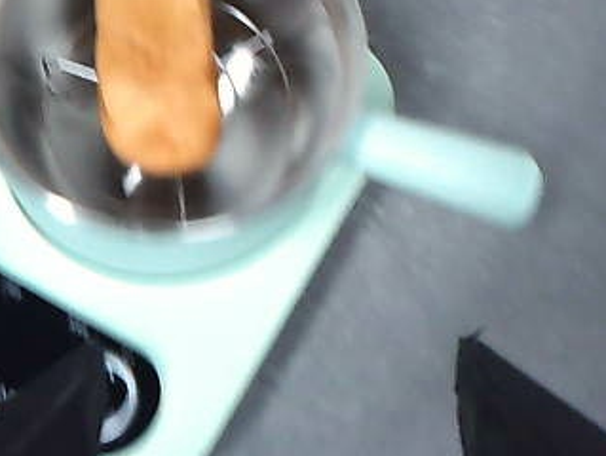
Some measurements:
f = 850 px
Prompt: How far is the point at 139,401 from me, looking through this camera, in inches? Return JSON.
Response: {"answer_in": 14}

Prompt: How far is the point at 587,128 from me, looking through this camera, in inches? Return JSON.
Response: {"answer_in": 20}

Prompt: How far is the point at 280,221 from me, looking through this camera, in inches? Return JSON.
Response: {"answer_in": 14}

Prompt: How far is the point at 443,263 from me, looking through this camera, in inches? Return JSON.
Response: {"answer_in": 18}

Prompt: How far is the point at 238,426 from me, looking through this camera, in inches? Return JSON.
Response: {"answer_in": 17}

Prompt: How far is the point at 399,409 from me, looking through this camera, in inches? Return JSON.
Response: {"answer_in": 17}

